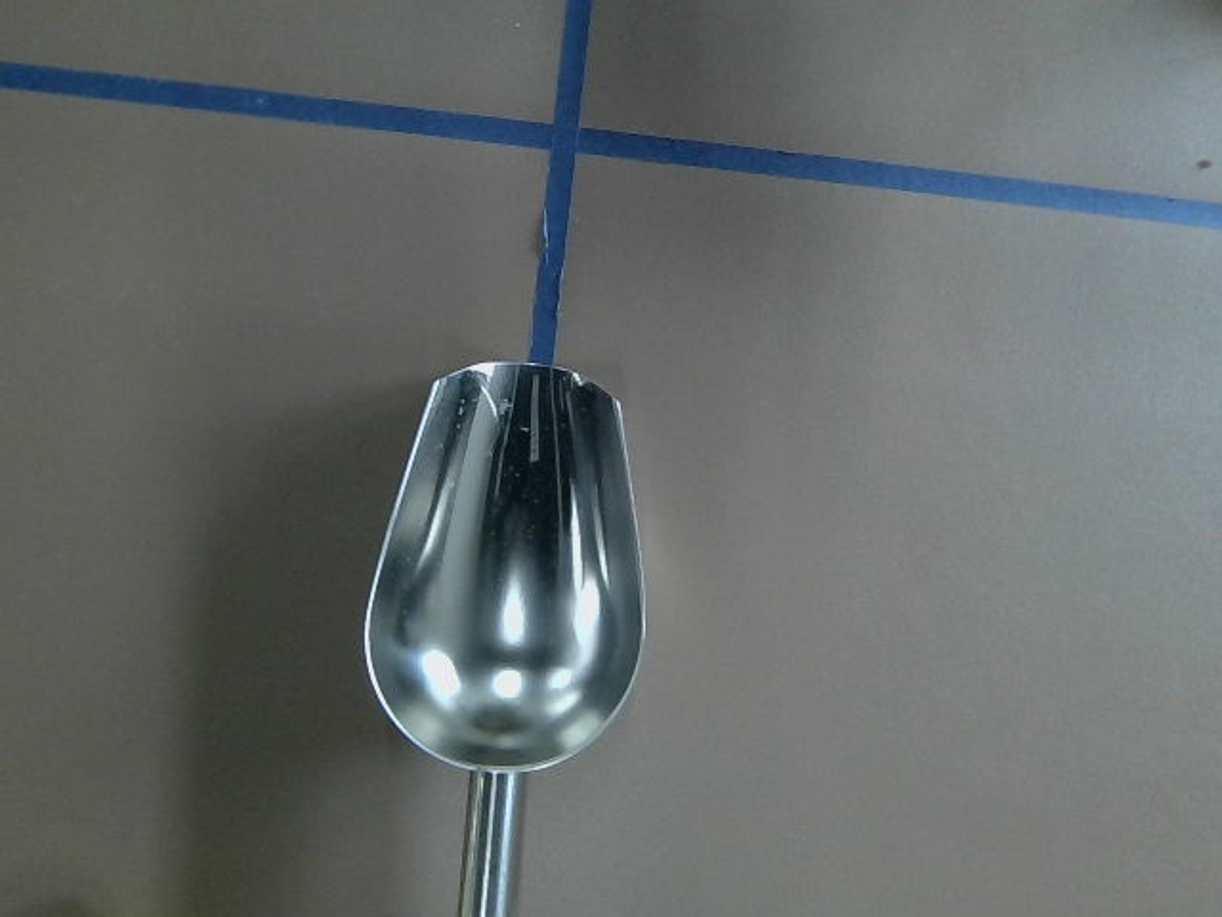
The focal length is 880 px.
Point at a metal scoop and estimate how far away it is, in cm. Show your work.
Position in the image: (506, 602)
Edges: (369, 608), (635, 672)
Apparent size = √((635 - 369)² + (672 - 608)²) = 274 px
True size ≈ 9.7 cm
Distance = focal length × true size / apparent size = 880 × 9.7 / 274 = 31.2 cm
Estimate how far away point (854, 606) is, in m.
0.356
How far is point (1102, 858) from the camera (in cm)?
36.3
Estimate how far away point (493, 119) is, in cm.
34.5
